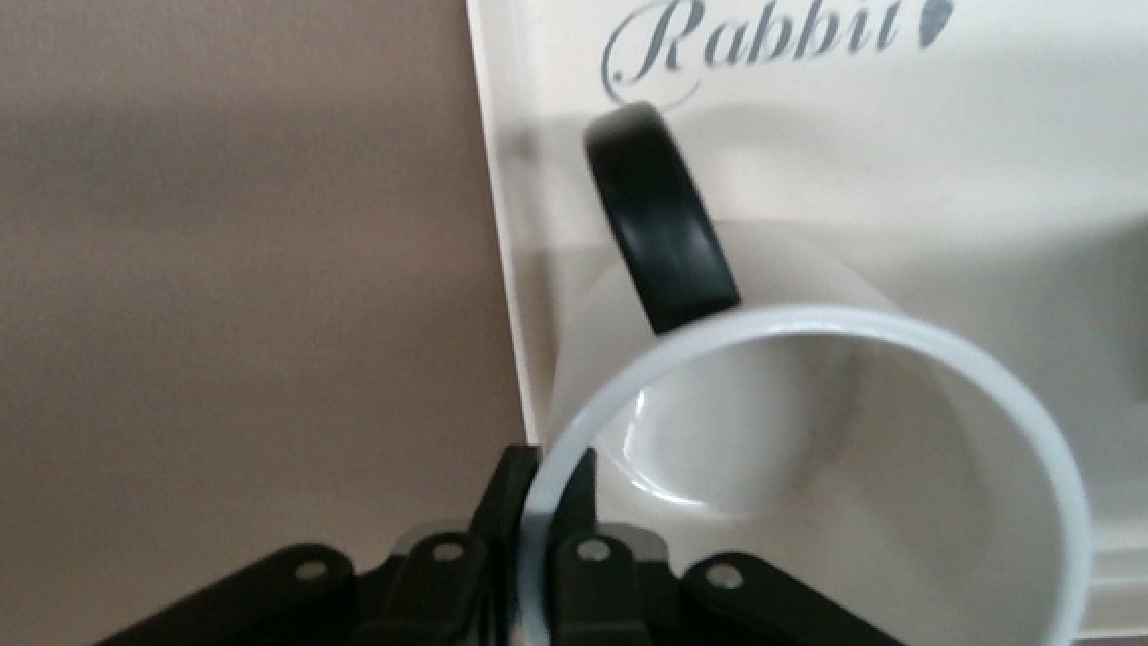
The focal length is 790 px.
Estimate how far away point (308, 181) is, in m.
0.21
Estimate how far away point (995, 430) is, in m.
0.14
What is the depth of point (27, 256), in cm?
21.4
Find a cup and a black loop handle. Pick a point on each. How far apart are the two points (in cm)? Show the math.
Cup: at (810, 420), depth ≈ 20.4 cm
Black loop handle: at (659, 217), depth ≈ 12.2 cm
Difference in the image plane ≈ 7.0 cm
Depth difference = 20.4 - 12.2 = 8.2 cm
Total distance = √(difference in the image plane² + depth difference²) = √(7.0² + 8.2²) = 10.8 cm
